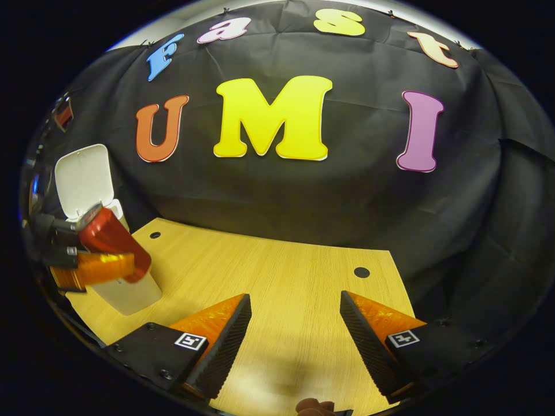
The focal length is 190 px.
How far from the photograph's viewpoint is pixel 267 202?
628 millimetres

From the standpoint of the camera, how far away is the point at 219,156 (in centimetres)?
57.7

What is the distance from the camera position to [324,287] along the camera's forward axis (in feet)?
1.618

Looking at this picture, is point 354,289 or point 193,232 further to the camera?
point 193,232

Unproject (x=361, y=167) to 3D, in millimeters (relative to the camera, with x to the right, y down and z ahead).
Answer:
(242, -139, 493)

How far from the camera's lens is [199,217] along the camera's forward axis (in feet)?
2.426

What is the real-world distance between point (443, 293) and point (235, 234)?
1.109 meters

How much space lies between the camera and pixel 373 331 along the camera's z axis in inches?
2.80

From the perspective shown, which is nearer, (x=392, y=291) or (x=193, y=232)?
(x=392, y=291)

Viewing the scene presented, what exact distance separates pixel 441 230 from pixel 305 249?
1.866 feet

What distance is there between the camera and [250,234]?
74.3cm

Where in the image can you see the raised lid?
[80, 179]

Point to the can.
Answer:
[113, 243]

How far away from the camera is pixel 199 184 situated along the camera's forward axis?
645mm

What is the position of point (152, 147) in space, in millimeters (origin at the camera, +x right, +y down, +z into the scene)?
(-542, -296, 617)

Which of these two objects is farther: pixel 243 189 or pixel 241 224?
pixel 241 224

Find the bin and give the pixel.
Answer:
[127,292]

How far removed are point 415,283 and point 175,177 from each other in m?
1.225

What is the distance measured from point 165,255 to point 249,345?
0.494m

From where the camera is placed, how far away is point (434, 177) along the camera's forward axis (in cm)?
43.8
